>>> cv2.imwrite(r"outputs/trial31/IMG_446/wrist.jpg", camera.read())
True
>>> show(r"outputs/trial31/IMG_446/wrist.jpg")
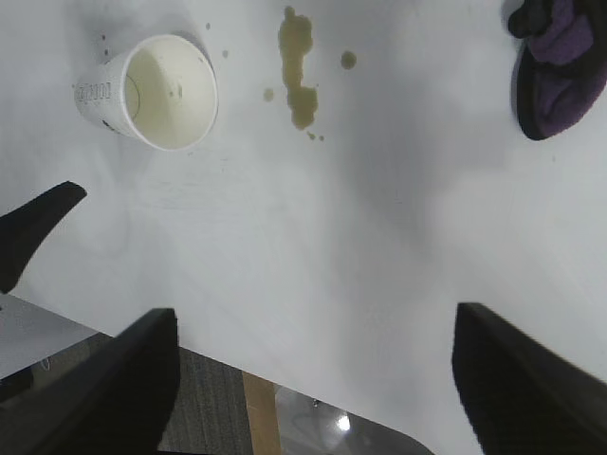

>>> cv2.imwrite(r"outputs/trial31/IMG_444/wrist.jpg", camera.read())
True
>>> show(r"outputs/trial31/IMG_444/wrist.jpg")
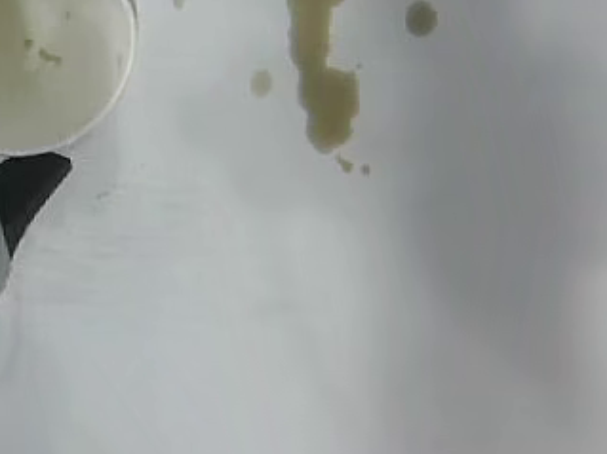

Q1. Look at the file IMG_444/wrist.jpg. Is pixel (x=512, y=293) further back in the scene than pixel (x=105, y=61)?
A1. no

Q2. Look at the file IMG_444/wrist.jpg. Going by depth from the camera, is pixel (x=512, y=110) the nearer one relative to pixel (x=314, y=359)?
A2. yes

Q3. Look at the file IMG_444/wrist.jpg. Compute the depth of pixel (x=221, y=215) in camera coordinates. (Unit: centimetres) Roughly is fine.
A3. approximately 41 cm

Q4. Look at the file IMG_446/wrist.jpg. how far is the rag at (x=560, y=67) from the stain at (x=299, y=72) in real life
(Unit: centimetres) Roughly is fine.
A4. approximately 18 cm

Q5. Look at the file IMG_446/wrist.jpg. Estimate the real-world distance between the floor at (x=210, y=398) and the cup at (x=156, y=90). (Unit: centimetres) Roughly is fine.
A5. approximately 173 cm

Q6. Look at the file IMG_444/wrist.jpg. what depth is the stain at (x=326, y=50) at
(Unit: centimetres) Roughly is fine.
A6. approximately 37 cm

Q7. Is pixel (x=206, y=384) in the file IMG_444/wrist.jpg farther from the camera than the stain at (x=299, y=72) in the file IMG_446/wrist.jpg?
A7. yes

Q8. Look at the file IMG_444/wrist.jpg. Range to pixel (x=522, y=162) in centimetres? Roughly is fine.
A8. approximately 33 cm

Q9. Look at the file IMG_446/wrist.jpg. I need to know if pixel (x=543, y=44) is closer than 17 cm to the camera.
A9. no

